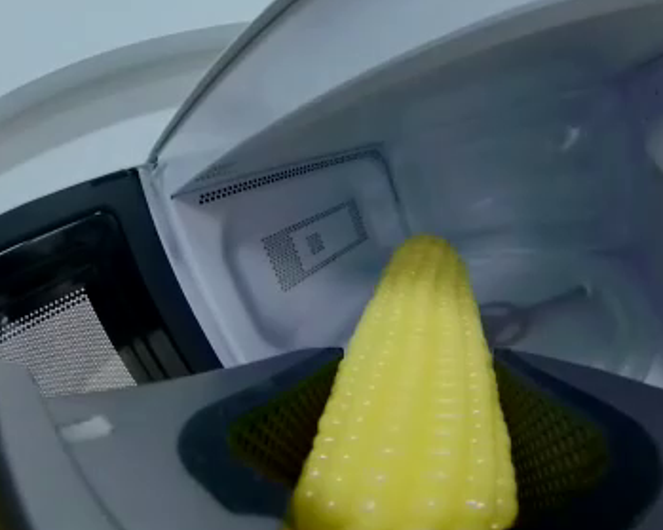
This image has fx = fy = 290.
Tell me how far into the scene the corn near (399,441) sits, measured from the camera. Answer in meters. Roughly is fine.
The camera is 0.07 meters from the corn near (399,441).

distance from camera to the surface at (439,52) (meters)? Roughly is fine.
Looks like 0.05 meters.

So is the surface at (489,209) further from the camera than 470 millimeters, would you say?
no

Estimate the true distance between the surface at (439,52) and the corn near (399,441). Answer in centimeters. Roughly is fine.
Straight line: 10 centimeters.

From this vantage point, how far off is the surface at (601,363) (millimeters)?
Depth: 131 millimeters.

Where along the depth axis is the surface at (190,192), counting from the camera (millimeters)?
Its depth is about 197 millimeters.

